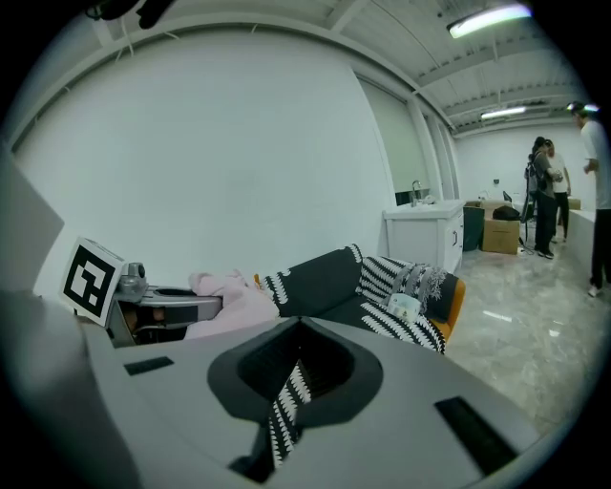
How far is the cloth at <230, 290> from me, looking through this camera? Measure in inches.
Estimated at 7.0 inches.
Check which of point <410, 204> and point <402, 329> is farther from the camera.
Probably point <410, 204>.
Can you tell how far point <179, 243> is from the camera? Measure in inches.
Somewhere near 21.6 inches.
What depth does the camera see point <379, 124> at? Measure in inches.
I'd say 45.4 inches.
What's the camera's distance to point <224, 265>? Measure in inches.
It's 25.3 inches away.
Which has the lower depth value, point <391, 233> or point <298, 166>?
Point <298, 166> is closer.
